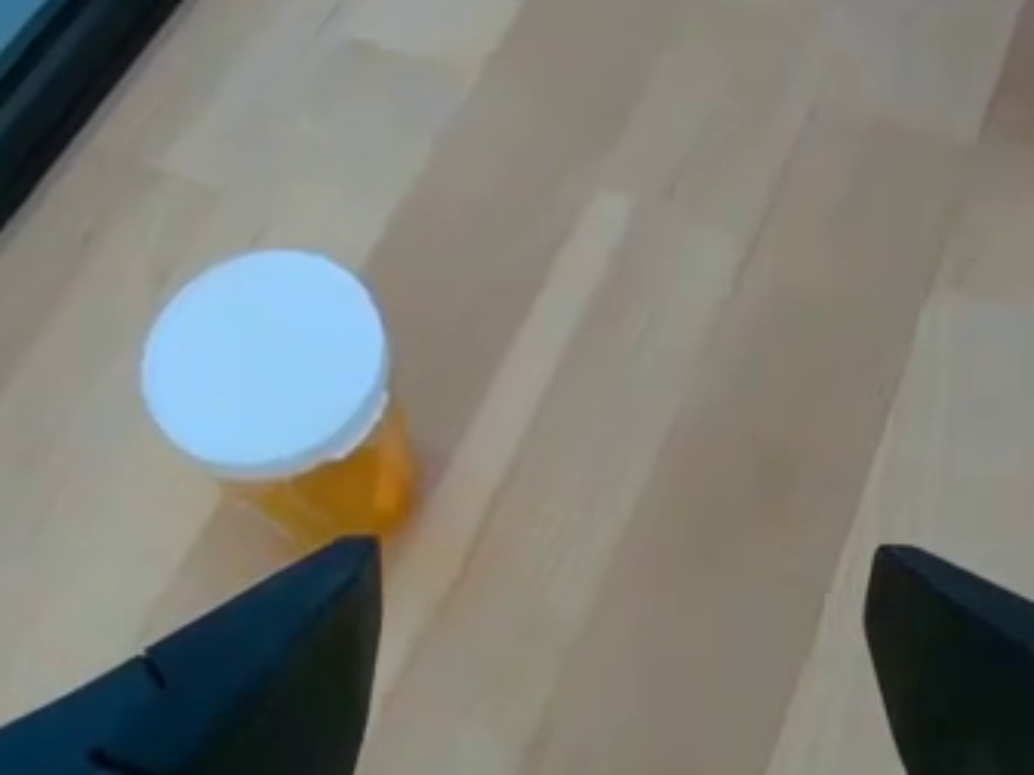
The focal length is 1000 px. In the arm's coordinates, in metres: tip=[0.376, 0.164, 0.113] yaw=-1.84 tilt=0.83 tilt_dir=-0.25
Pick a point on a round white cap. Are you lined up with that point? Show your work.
Round white cap: pixel (266, 367)
Going straight down, the gripper lands at: (599, 764)
Error right in the image ~ -0.061 m
Error up in the image ~ 0.061 m
Image right, in the arm's axes = (cos(yaw), sin(yaw)) = (cos(-1.84), sin(-1.84)) = (-0.266, -0.964)
Image up, in the arm's axes = (-sin(yaw), cos(yaw)) = (0.964, -0.266)
Move = error right * image right + error up * image up = -0.061 * (-0.266, -0.964) + 0.061 * (0.964, -0.266) = (0.075, 0.043) m
Target = tip + move = (0.376, 0.164) + (0.075, 0.043) = (0.451, 0.207) m
Distance to move = sqrt(0.075**2 + 0.043**2) = 0.086 m
Lined up (within 0.02 m)? 0.086 >= 0.02, so no
